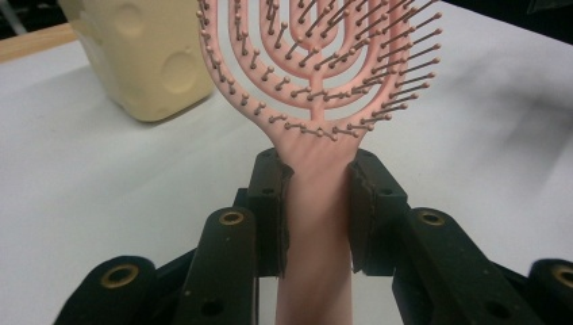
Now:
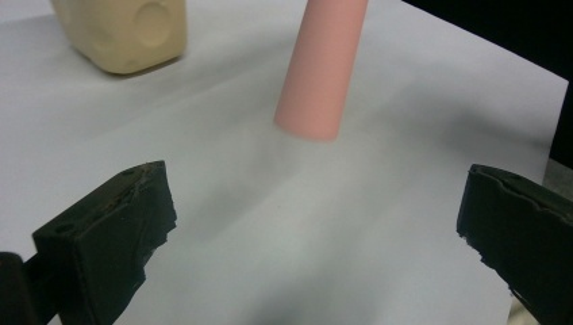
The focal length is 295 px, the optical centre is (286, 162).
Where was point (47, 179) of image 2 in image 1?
[90, 239]
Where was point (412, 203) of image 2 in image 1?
hidden
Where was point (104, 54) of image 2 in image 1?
[136, 106]
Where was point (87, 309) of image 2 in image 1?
on the gripper
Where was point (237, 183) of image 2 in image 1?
hidden
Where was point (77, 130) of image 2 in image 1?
[115, 185]
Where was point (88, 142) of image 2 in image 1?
[125, 197]
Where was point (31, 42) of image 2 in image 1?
[74, 96]
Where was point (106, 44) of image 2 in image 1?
[137, 96]
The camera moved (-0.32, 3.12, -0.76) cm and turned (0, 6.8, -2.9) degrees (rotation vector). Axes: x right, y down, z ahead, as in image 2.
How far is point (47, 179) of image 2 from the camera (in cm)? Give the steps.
Same point in image 1: (90, 239)
Lens distortion: small
Without the rotation = (90, 239) rotated by (0, -6.8, 2.9) degrees = (31, 234)
Disparity in y = 234 - 179 = 55 px
Pixels from centre = 234 - 162 = 72 px
Depth = (focal length × move down - pixels from centre × move ahead) / disparity = (295 × 3.12 - 72 × (-0.76)) / 55 = (920.4 - (-54.72)) / 55 = 975.12 / 55 = 17.7 cm
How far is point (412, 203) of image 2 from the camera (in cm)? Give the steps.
Same point in image 1: hidden, so can't triangulate
Estimated depth ≈ 21.7 cm
